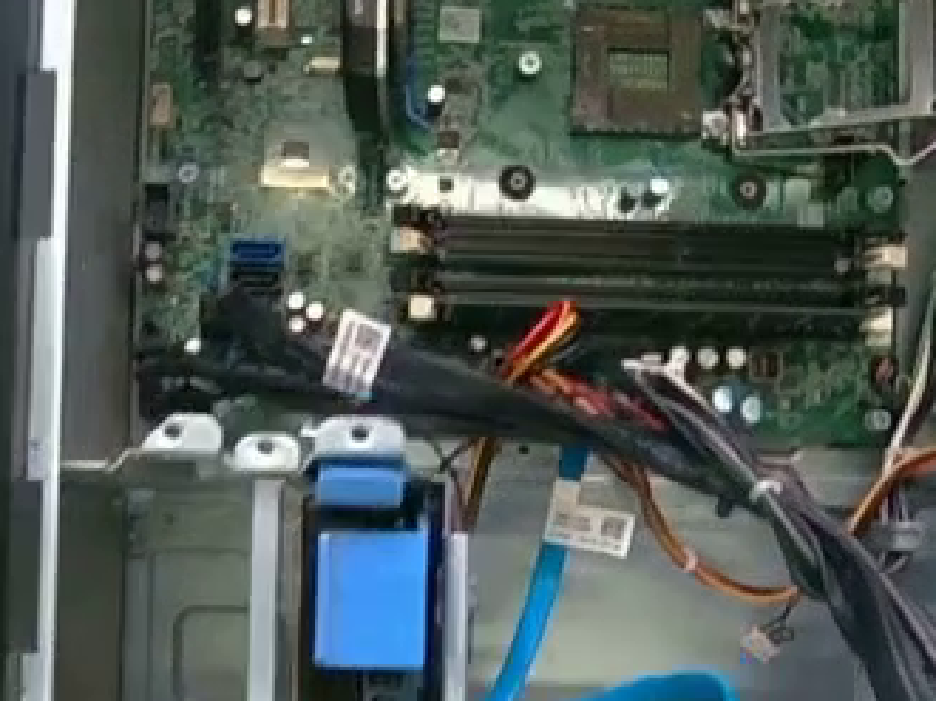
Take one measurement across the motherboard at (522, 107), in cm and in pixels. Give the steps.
Actual size ≈ 22.3 cm
Edge pixels: (148, 91), (859, 123)
Size in the image = √((859 - 148)² + (123 - 91)²) = 712 px
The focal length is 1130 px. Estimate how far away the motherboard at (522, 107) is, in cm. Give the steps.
Distance from the camera = focal length · actual size / size in the image = 1130 · 22.3 / 712 = 35.4 cm
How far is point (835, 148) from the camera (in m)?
0.350
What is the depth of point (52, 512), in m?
0.208
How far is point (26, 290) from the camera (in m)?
0.205
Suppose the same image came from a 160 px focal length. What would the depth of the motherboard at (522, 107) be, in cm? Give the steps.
Distance from the camera = focal length · actual size / size in the image = 160 · 22.3 / 712 = 5.0 cm
